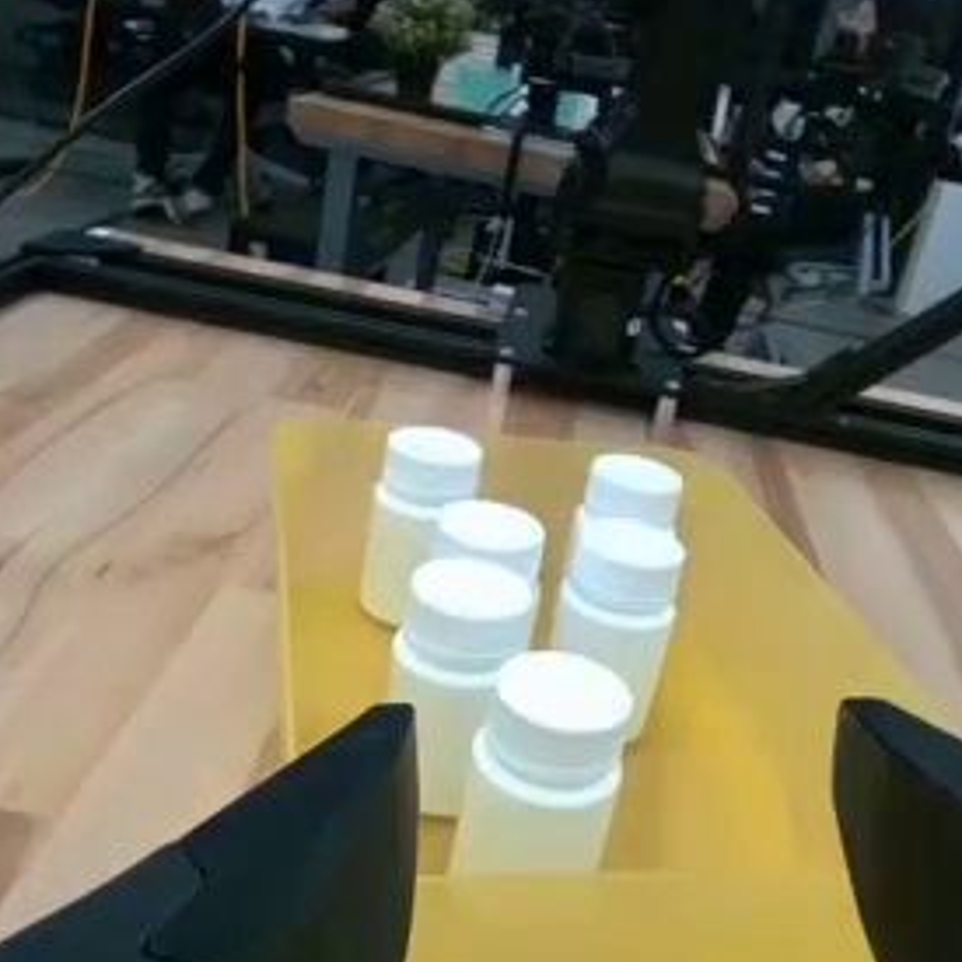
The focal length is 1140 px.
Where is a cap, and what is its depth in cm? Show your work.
Location: (432, 470)
Opposite edges: (386, 465), (481, 465)
Apparent size = 481 - 386 = 95 px
True size: about 3.5 cm
Depth = focal length * true size / apparent size = 1140 * 3.5 / 95 = 42.0 cm
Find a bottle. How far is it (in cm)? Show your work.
Location: (547, 743)
Opposite edges: (474, 756), (622, 783)
Apparent size = sqrt((622 - 474)^2 + (783 - 756)^2) = 150 px
True size: about 3.8 cm
Depth = focal length * true size / apparent size = 1140 * 3.8 / 150 = 28.9 cm
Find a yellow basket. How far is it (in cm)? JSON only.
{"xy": [687, 953], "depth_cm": 25.7}
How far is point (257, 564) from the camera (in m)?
0.463
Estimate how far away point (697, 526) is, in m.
0.471
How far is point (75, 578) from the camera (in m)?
0.424
